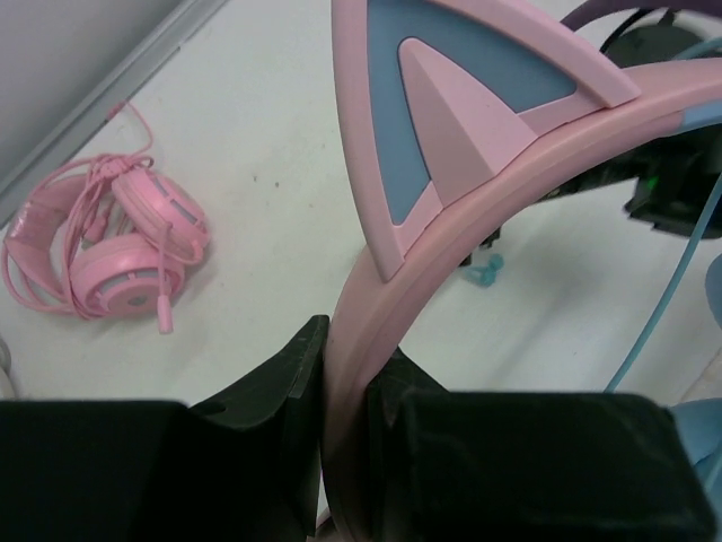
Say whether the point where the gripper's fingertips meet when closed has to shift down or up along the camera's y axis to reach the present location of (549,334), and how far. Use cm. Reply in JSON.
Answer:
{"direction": "down", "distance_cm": 4.6}

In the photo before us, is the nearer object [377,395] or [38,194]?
[377,395]

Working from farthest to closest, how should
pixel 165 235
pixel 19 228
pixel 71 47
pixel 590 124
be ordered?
pixel 71 47 > pixel 19 228 > pixel 165 235 > pixel 590 124

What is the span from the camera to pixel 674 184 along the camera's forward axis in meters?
0.276

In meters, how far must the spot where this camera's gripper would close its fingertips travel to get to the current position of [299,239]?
0.358

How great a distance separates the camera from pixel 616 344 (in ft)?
1.559

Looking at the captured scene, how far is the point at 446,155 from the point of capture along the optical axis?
86 mm

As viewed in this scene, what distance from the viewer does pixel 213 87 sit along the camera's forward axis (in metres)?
0.522

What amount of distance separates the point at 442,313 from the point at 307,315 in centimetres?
14.9

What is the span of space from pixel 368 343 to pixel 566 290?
45.1cm

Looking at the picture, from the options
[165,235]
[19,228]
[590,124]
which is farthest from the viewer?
[19,228]

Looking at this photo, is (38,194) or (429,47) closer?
(429,47)

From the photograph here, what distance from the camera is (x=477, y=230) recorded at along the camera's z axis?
0.087m

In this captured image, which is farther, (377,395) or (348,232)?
(348,232)

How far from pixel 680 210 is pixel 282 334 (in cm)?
37.2

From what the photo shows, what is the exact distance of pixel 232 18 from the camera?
0.533m

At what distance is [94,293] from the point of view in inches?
16.03

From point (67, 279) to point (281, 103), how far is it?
11.63 inches

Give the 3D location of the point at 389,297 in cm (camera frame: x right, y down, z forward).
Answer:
(0.5, 0.4, 9.0)

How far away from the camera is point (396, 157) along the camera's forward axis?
8.7 cm

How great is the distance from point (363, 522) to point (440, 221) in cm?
7.4

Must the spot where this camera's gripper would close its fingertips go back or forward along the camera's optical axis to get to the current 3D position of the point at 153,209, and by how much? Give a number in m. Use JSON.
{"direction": "forward", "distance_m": 0.251}

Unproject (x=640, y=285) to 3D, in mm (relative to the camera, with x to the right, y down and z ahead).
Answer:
(306, 9, 483)

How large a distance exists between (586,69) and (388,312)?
0.058 metres

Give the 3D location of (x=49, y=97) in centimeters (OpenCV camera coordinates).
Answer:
(-37.5, -21.4, 51.9)

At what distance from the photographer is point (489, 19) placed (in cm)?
7.8

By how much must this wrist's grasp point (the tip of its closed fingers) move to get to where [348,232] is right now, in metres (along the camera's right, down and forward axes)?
(-0.012, -0.067, 0.347)
